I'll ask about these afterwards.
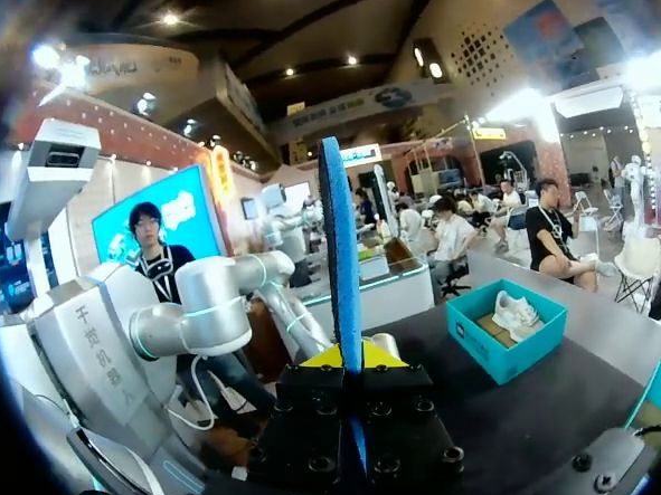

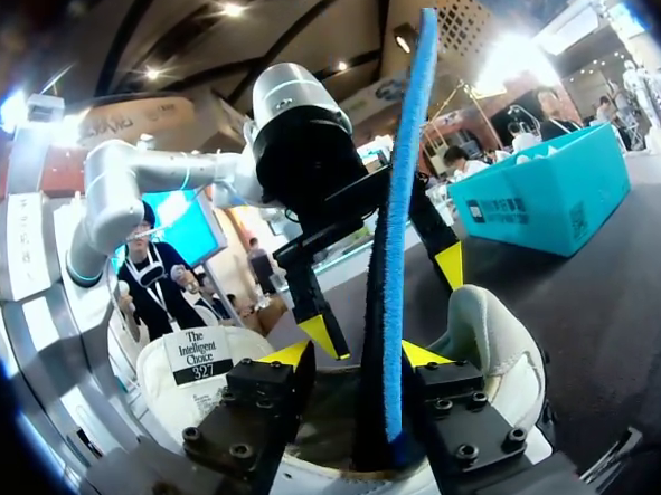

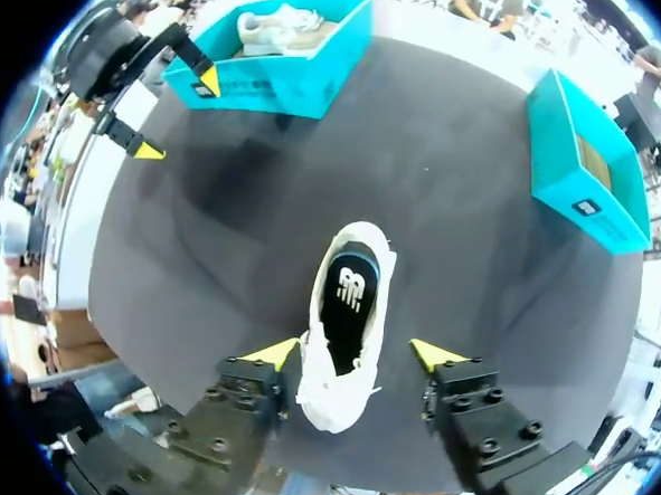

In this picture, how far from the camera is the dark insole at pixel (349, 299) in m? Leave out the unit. 0.27
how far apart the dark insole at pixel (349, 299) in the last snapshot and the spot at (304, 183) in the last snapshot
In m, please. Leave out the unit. 0.19
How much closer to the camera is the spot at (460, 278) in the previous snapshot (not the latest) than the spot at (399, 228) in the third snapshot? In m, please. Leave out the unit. 0.20
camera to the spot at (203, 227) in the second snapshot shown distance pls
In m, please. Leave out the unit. 1.33
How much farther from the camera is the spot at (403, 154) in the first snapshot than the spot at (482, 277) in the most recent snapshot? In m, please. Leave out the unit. 6.10
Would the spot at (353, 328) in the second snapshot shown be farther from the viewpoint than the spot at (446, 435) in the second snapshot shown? yes
